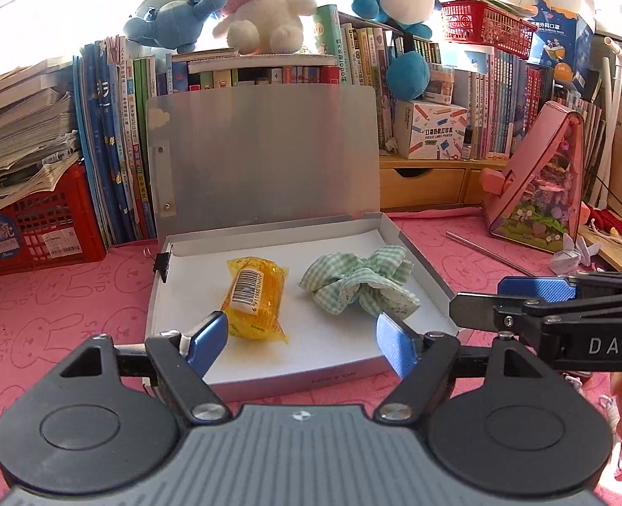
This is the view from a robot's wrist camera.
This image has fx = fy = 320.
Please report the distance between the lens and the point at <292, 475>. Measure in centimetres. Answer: Around 4 centimetres
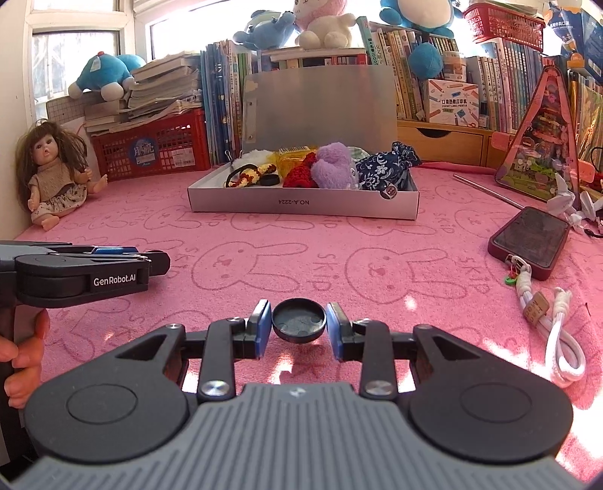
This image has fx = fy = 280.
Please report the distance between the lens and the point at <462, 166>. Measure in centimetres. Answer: Around 48 centimetres
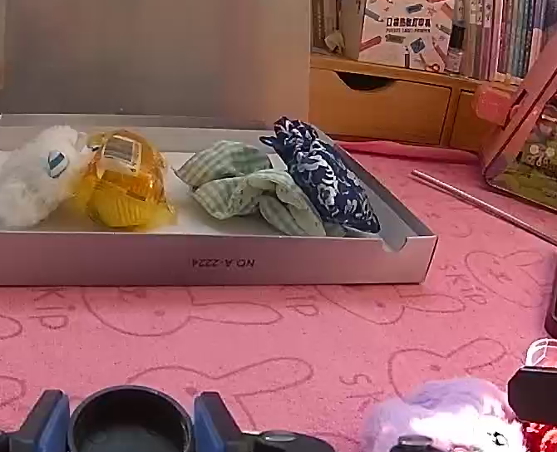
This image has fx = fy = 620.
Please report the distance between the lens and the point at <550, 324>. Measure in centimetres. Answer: Around 39 centimetres
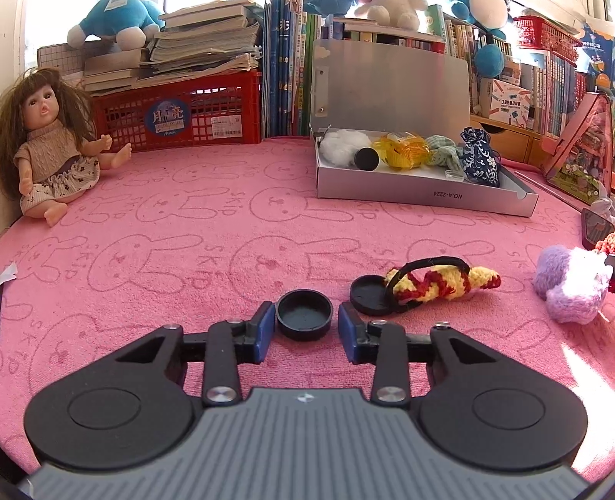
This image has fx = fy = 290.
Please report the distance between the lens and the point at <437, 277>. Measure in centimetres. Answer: Around 17 centimetres
